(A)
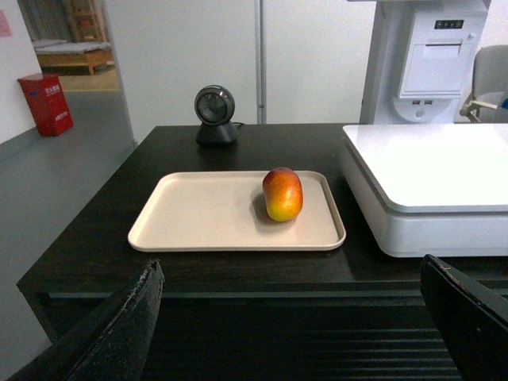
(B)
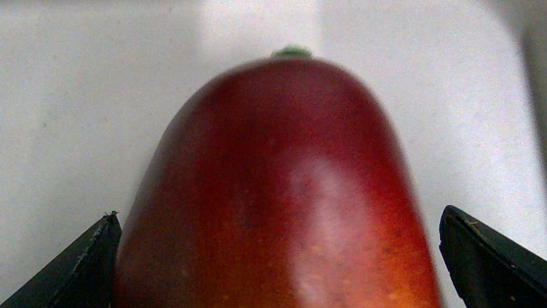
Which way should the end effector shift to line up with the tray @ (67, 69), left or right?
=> left
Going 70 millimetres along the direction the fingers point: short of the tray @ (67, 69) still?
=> nope
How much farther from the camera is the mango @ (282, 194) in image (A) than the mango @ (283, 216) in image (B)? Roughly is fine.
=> 393 millimetres
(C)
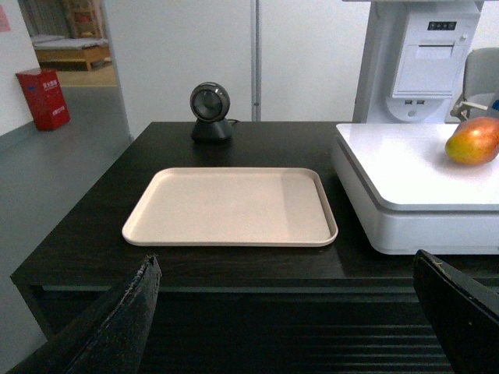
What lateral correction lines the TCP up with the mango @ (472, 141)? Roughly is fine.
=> 275 millimetres to the right
